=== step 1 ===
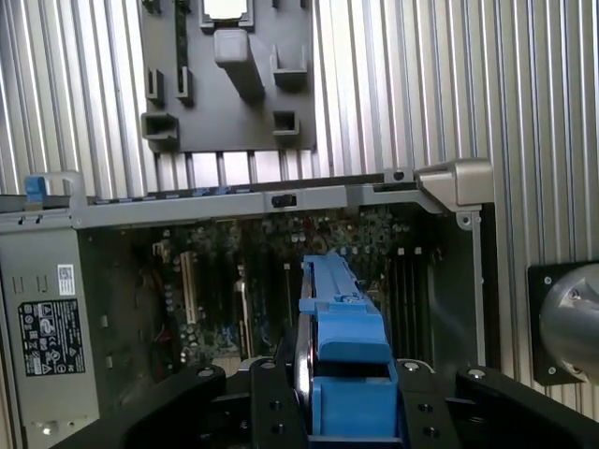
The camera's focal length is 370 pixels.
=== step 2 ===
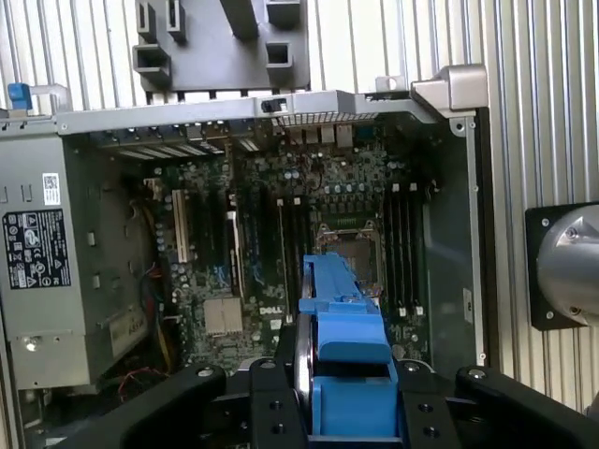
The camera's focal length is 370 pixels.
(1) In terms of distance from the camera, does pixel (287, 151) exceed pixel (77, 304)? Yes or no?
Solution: Yes
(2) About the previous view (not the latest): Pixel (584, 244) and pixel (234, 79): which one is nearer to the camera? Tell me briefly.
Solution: It looks like pixel (234, 79) is nearer.
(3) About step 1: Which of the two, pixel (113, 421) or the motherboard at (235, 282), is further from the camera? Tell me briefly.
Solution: The more distant is the motherboard at (235, 282).
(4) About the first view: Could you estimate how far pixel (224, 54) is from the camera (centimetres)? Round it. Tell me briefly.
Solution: 32 cm from the camera.
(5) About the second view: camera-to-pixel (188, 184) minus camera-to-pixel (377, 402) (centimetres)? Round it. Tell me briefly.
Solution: 35 cm behind.
